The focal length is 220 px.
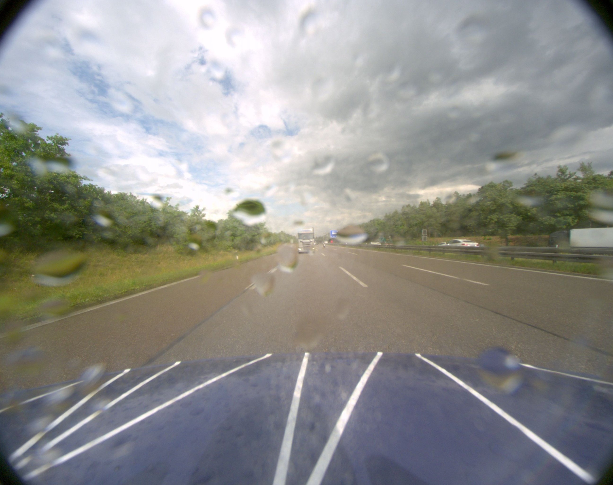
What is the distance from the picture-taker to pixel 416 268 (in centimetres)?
1181

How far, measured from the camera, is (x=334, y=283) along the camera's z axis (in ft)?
28.3

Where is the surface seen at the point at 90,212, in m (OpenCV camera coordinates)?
(-14.69, -2.22, 14.57)

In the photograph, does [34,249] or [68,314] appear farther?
[34,249]

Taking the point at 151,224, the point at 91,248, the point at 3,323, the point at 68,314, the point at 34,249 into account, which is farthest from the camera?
the point at 151,224

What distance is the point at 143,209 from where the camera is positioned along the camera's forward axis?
19681 mm

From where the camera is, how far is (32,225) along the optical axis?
433 inches

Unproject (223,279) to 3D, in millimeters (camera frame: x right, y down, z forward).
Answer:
(-4036, 1679, 10360)

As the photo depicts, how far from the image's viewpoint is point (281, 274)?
446 inches

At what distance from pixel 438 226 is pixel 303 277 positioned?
266 feet

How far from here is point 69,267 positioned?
38.1 ft

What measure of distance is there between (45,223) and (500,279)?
74.3 feet

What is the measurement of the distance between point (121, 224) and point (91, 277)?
5.82 meters

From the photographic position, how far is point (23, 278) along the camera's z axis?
945 cm

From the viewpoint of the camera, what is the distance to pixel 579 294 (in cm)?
590

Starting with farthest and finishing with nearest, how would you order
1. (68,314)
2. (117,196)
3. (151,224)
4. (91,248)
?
(151,224), (117,196), (91,248), (68,314)

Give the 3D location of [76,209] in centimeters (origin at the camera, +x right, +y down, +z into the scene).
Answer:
(-1429, -220, 1327)

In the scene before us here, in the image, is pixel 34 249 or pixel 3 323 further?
pixel 34 249

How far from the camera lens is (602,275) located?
25.4 ft

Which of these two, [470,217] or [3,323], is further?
[470,217]

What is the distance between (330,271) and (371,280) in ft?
11.3

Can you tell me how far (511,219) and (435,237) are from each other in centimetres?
3066

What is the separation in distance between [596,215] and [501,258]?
45951 mm
